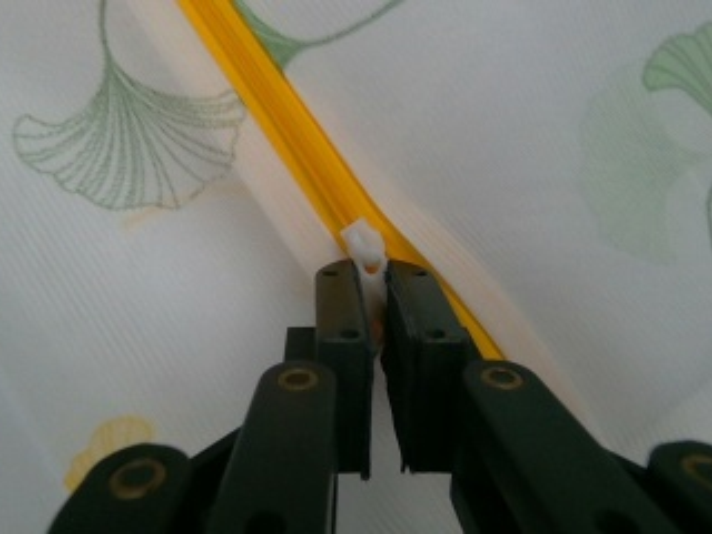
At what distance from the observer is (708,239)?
0.125 m

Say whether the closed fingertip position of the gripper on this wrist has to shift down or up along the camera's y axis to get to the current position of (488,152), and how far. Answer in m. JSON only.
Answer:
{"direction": "up", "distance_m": 0.036}

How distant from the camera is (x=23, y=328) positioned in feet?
0.362

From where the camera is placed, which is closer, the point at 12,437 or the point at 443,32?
the point at 12,437

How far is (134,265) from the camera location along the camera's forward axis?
11.5 cm

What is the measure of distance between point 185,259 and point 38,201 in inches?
1.53

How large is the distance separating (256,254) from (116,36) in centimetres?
6.7

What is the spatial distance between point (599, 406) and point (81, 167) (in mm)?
142

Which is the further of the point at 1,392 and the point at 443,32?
the point at 443,32

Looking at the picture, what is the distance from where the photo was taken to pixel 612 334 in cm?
12.4

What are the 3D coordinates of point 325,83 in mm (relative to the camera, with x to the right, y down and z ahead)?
(-8, -48, 125)

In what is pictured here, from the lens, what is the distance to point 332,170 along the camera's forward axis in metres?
0.121

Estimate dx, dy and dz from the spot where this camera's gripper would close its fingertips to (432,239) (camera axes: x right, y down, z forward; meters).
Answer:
(0.017, -0.014, 0.012)

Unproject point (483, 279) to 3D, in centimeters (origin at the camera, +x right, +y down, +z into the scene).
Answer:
(3.2, 0.3, 12.4)

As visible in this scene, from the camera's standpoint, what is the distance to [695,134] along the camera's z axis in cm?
12.5

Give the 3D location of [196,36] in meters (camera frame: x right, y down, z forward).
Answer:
(-0.041, -0.059, 0.121)

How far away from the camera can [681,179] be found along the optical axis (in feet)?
0.412

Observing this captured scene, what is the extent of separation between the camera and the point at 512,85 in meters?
0.129

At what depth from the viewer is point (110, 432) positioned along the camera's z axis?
0.363ft

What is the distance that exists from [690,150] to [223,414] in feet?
0.437

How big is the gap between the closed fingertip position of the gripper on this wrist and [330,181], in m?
0.030

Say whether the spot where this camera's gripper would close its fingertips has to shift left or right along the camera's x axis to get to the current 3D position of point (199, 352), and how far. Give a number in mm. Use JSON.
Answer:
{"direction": "left", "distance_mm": 41}

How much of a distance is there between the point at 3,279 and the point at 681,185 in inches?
6.66

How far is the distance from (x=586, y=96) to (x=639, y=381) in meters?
0.074
